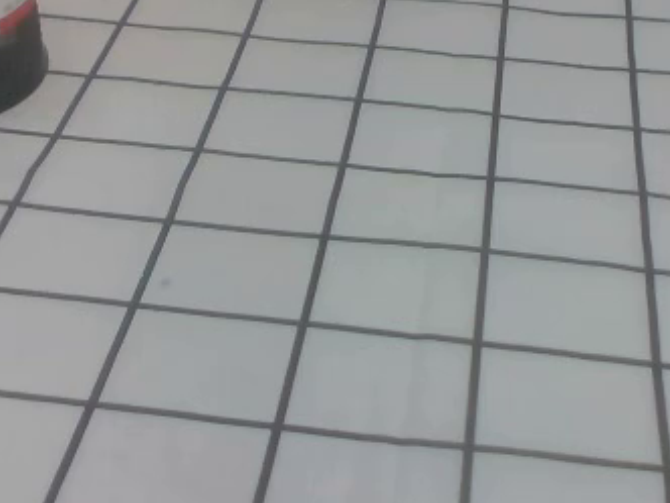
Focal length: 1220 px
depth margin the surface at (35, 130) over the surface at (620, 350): 3.1in
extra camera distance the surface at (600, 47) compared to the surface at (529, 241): 3.7in
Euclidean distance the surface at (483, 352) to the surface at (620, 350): 1.5in
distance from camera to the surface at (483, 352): 13.0in
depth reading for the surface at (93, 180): 15.3in
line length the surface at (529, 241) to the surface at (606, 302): 1.3in
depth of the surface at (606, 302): 13.7in
